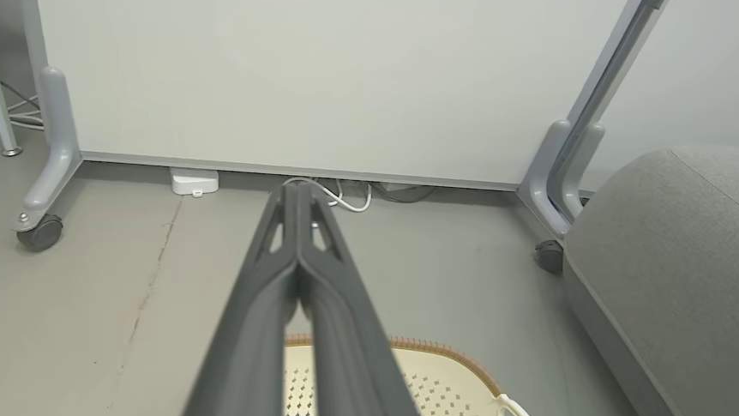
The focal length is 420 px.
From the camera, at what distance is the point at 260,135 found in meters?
0.775

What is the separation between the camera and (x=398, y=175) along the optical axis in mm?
895

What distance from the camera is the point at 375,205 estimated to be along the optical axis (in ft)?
3.052

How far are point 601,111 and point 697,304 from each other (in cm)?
46.9

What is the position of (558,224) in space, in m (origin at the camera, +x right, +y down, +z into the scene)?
(0.374, 0.030, 0.901)

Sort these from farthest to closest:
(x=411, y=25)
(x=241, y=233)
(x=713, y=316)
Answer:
(x=241, y=233)
(x=411, y=25)
(x=713, y=316)

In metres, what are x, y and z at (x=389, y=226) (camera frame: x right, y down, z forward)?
(0.040, 0.037, 0.886)

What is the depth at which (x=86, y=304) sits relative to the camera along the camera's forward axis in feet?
1.921

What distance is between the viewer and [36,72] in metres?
0.617

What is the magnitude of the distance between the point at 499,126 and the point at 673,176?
324 mm

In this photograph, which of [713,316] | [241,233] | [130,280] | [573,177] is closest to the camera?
[713,316]

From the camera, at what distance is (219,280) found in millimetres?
679

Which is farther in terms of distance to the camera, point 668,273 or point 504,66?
point 504,66

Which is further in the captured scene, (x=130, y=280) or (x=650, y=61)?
(x=650, y=61)

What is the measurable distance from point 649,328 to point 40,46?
977mm

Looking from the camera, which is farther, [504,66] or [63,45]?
[504,66]

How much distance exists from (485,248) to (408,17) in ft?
1.579

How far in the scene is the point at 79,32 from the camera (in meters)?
0.592

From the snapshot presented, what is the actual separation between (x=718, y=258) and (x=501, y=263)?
38.8 cm

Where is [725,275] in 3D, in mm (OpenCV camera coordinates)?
(383, 72, 503)

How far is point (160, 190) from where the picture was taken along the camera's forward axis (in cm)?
80.5

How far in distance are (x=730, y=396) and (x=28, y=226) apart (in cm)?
92.1

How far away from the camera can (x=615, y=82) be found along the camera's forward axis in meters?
0.839
